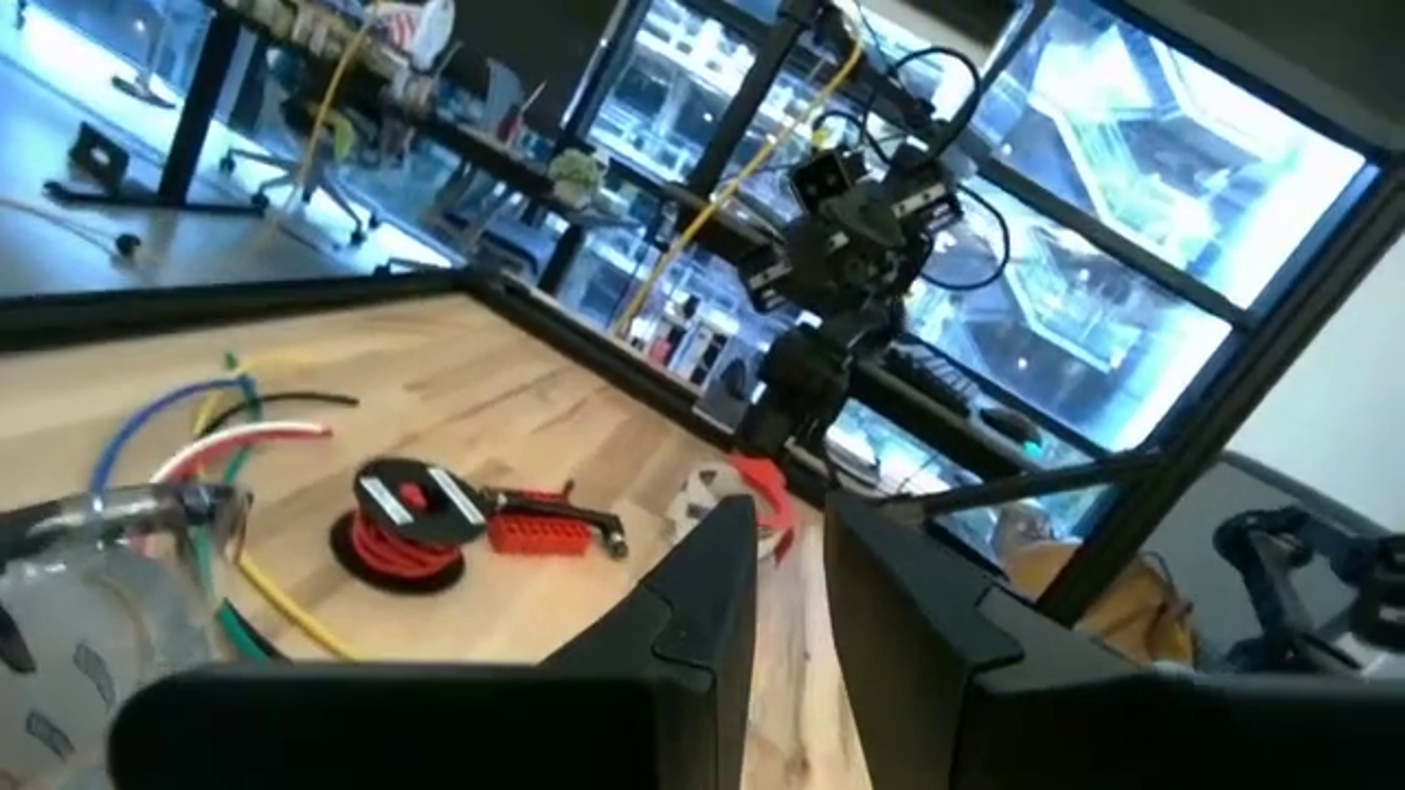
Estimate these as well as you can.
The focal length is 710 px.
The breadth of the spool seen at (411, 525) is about 5.6cm.
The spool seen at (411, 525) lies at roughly 33.1cm from the camera.
